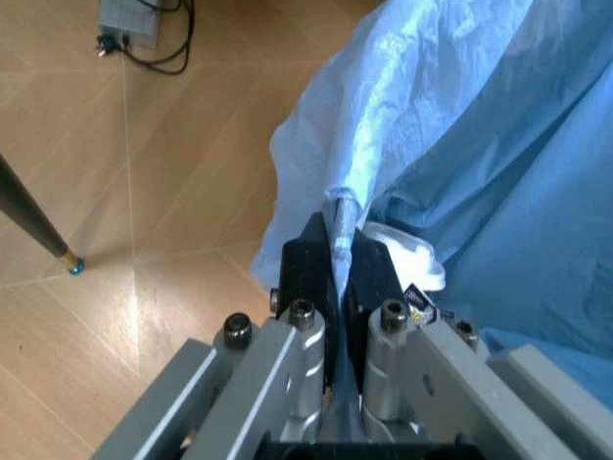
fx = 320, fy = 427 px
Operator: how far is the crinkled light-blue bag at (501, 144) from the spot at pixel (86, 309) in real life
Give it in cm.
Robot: Somewhere around 81.7 centimeters.
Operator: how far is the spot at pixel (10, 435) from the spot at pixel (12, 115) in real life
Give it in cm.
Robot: Somewhere around 53.5 centimeters.
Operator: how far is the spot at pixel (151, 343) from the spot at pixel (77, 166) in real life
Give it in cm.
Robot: Somewhere around 36.7 centimeters.
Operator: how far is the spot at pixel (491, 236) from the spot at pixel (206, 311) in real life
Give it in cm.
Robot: Somewhere around 66.8 centimeters.
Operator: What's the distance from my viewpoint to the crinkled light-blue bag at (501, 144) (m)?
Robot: I'd estimate 0.200 meters.
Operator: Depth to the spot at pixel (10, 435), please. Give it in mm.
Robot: It's roughly 630 millimeters from the lens.
